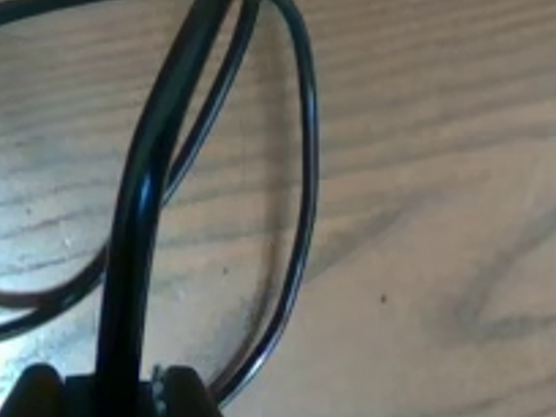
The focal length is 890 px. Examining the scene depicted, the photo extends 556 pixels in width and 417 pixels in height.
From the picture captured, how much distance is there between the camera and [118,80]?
8.92 inches

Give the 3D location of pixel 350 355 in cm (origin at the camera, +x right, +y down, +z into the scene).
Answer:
(2.0, 4.4, 28.9)

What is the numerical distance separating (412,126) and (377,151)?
0.045 feet

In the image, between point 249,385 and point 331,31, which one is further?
point 249,385

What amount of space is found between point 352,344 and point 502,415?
0.071 meters

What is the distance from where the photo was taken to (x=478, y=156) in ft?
0.955

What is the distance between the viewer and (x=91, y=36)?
0.220m

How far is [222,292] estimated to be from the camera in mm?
260

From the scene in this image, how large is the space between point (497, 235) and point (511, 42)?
0.062 meters

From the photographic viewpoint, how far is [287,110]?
254mm

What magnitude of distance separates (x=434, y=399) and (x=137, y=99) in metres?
0.147

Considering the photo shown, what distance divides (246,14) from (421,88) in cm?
6.3

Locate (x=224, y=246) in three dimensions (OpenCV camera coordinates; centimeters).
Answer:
(-1.6, 1.0, 25.6)

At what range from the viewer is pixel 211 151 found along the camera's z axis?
0.246 m

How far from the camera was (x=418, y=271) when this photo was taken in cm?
29.2

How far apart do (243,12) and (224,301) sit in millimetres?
83

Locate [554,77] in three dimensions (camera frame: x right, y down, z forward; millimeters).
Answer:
(86, -42, 297)

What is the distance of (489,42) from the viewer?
0.922 feet

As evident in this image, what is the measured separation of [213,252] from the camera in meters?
0.255
